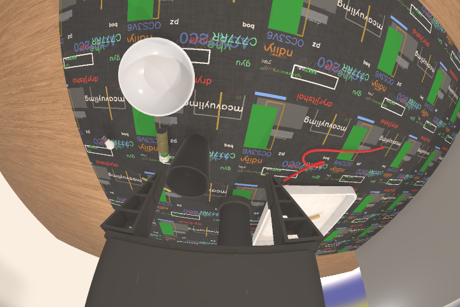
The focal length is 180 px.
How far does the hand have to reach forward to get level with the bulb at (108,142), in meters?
0.173 meters.

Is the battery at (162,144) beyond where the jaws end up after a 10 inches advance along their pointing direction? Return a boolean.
False

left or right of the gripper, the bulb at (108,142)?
Left.

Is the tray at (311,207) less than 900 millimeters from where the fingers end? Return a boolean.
True

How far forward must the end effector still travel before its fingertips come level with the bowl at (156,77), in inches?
7.1 inches.

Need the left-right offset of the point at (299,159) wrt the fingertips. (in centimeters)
Right by 16.1 centimeters.

